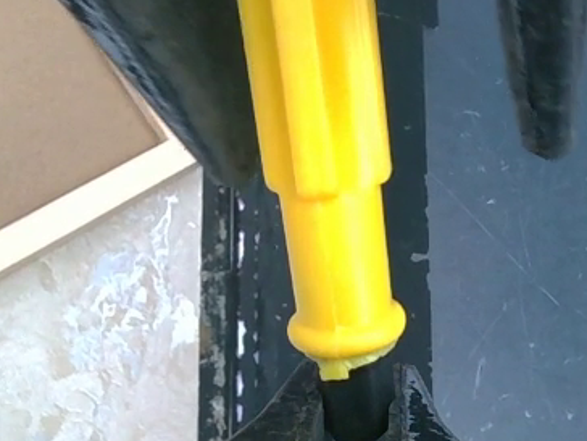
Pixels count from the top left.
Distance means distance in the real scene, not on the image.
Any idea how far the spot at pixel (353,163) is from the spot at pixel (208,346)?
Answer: 10.3 in
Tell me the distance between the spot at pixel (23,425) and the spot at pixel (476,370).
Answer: 9.2 in
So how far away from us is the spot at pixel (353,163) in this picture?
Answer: 3.9 in
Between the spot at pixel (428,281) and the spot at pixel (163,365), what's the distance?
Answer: 6.0 in
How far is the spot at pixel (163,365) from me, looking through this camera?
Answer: 13.2 in
